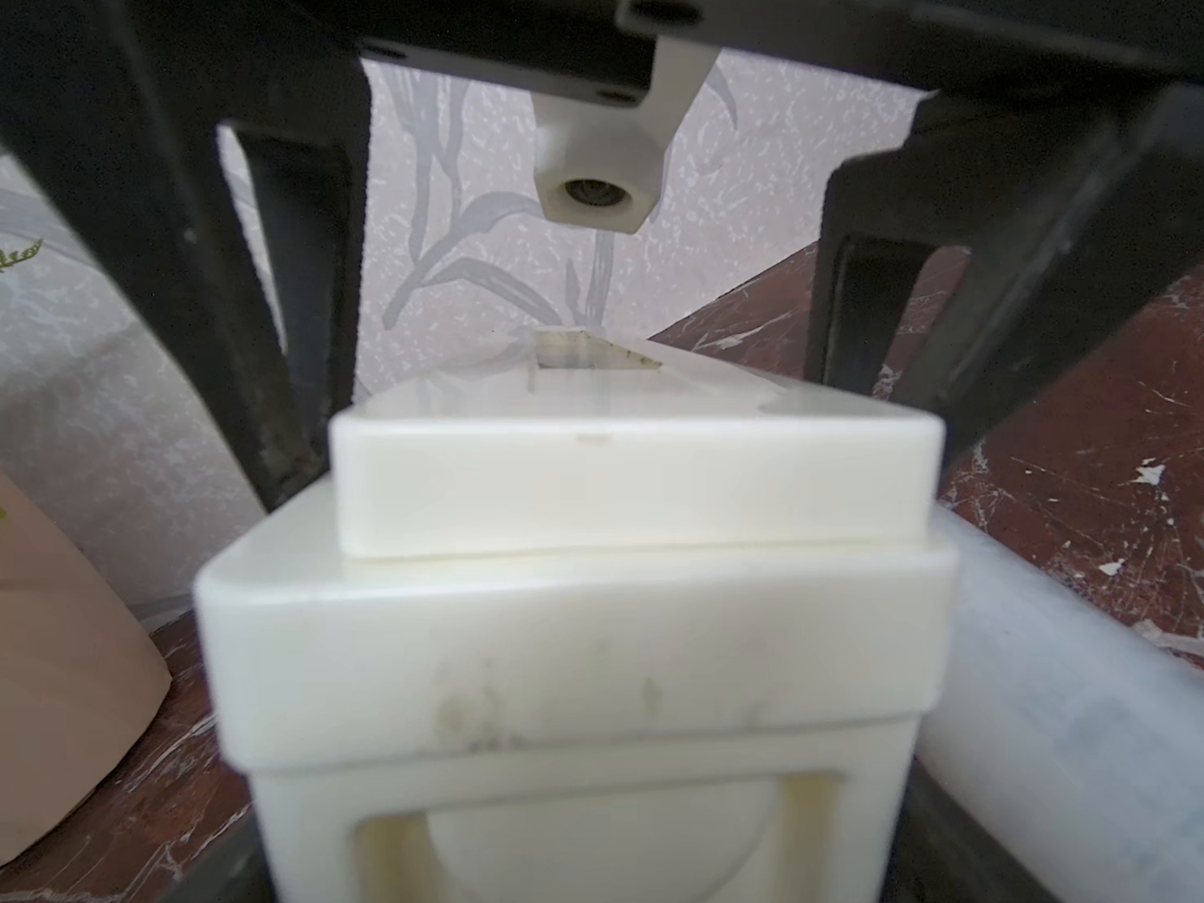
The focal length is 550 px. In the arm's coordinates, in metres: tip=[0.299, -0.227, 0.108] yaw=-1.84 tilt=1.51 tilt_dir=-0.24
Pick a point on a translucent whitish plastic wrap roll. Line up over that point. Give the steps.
Translucent whitish plastic wrap roll: pixel (1203, 837)
Where the gripper would land: (609, 773)
Offset right in the picture ≈ 0.094 m
Offset up in the picture ≈ -0.004 m
Picture right, in the arm's axes = (cos(yaw), sin(yaw)) = (cos(-1.84), sin(-1.84)) = (-0.266, -0.964)
Picture up, in the arm's axes = (-sin(yaw), cos(yaw)) = (0.964, -0.266)
Move = offset right * picture right + offset up * picture up = 0.094 * (-0.266, -0.964) + (-0.004) * (0.964, -0.266) = (-0.029, -0.090) m
Target = tip + move = (0.299, -0.227) + (-0.029, -0.090) = (0.270, -0.317) m
Length of the move = sqrt((-0.029)^2 + (-0.090)^2) = 0.095 m
Lined up before the move (within 0.02 m)? 0.095 >= 0.02, so no
